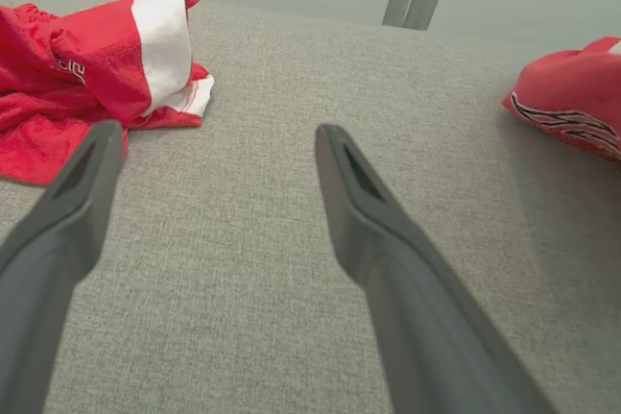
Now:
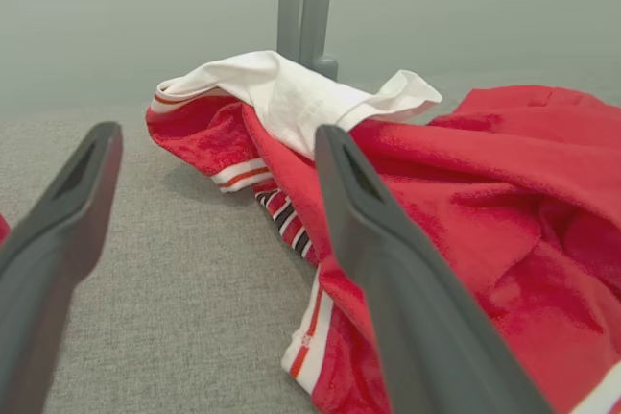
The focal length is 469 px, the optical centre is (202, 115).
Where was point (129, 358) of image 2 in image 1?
[252, 129]
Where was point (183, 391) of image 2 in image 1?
[289, 152]
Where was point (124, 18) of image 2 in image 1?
out of view
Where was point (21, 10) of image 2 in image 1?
out of view
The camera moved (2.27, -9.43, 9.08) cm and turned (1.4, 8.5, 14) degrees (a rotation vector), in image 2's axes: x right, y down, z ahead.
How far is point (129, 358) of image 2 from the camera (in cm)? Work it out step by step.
Same point in image 1: (252, 129)
Lens distortion: small
Corrected for the turn = (252, 129) rotated by (-1.4, -8.5, -14) degrees = (186, 136)
Parallax in y = 136 - 358 = -222 px
Pixels from centre = 136 - 115 = 21 px
Depth = (focal length * move down - pixels from centre * move ahead) / parallax = (469 * (-9.43) - 21 * 9.08) / (-222) = (-4422.67 - 190.68) / (-222) = -4613.35 / (-222) = 20.8 cm
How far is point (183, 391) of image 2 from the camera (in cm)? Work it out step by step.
Same point in image 1: (289, 152)
Lens distortion: small
Corrected for the turn = (289, 152) rotated by (-1.4, -8.5, -14) degrees = (227, 149)
Parallax in y = 149 - 391 = -242 px
Pixels from centre = 149 - 115 = 34 px
Depth = (focal length * move down - pixels from centre * move ahead) / parallax = (469 * (-9.43) - 34 * 9.08) / (-242) = (-4422.67 - 308.72) / (-242) = -4731.39 / (-242) = 19.6 cm
